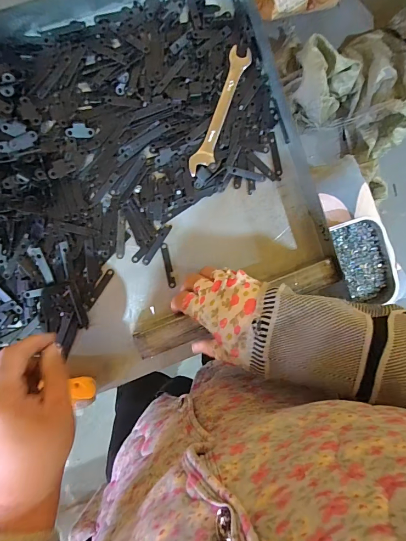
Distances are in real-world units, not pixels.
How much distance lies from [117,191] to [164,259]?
9.2 centimetres

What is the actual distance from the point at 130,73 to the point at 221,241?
8.14 inches

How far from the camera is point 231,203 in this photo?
0.394 m

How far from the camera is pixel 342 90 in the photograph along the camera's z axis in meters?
1.153

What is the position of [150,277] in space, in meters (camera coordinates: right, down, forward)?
(-0.061, 0.008, 0.389)

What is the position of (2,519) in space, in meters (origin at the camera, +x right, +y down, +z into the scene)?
(-0.142, 0.177, 0.238)

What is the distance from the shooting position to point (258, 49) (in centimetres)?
37.7

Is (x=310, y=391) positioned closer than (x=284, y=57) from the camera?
Yes

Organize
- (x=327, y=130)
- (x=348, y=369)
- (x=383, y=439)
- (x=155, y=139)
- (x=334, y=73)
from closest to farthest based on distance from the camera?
(x=383, y=439) → (x=348, y=369) → (x=155, y=139) → (x=334, y=73) → (x=327, y=130)

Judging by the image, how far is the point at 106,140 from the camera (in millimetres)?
367

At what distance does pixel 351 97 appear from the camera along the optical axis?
1.185 m

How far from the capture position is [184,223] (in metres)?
0.389

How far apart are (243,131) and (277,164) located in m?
0.055

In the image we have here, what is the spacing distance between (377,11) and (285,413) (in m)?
1.518

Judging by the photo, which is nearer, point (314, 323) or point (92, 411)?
point (314, 323)

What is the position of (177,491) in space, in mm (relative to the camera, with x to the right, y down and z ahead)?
(-16, 141, 213)

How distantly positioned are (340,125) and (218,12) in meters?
0.995

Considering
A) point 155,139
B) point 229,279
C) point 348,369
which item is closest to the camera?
point 348,369

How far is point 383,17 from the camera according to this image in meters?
1.200

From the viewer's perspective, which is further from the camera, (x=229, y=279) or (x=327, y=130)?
(x=327, y=130)

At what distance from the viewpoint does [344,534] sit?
15.2 cm

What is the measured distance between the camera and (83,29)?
1.163 ft

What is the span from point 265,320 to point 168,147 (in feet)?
0.705
